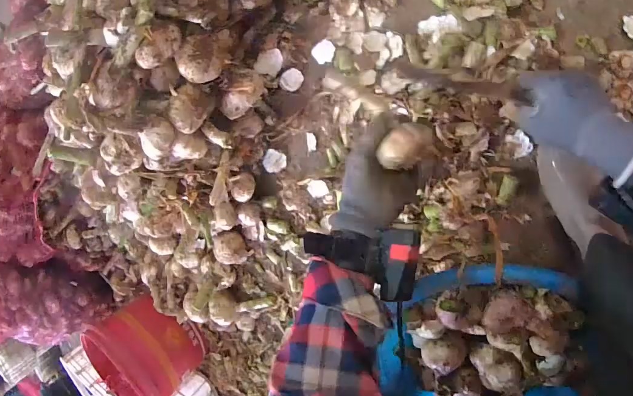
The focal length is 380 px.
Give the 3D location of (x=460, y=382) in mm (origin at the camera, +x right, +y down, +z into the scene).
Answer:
(189, 271, 464)

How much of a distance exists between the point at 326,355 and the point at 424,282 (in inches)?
6.52

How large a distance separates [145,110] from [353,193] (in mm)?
296

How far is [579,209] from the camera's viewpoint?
331mm

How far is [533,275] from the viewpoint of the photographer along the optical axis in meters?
0.34

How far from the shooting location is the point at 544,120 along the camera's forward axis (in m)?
0.27

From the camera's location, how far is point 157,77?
419 mm

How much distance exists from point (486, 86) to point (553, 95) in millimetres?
60

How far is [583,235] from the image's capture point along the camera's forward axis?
33.0cm

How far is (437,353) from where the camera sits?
1.448ft

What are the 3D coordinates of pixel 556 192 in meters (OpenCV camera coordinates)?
(0.271, -0.003, 0.364)

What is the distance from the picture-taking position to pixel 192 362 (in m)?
0.82

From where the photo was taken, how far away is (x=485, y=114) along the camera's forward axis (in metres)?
0.40

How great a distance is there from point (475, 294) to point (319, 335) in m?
0.19

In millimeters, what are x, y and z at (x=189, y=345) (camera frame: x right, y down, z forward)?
(-314, 334, 792)

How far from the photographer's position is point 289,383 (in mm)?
300
